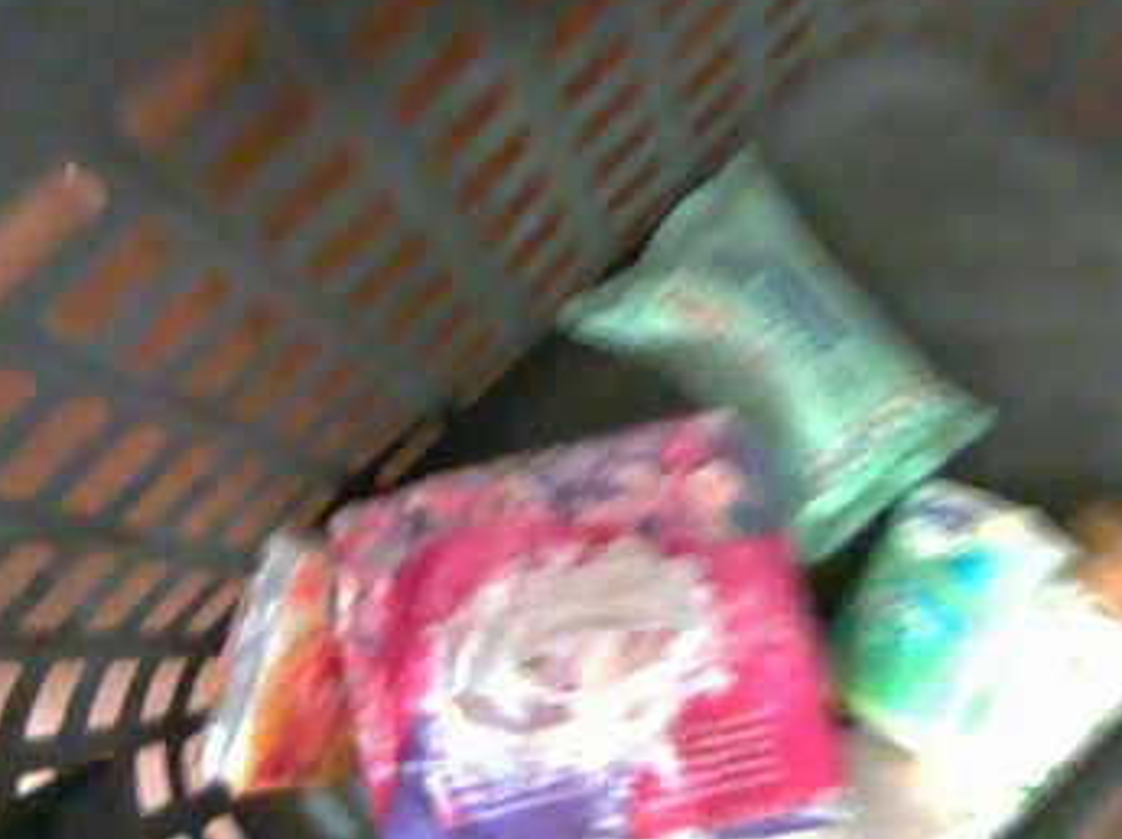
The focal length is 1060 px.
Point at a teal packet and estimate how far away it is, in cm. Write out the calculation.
Pixel: (736, 307)
Edges: (655, 235), (896, 499)
Size in the image = sqrt((896 - 655)^2 + (499 - 235)^2) = 357 px
Real size: about 11.5 cm
Depth = focal length * real size / size in the image = 1060 * 11.5 / 357 = 34.1 cm
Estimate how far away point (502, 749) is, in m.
0.289
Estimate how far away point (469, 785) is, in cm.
28.9
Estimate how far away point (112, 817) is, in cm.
9.2
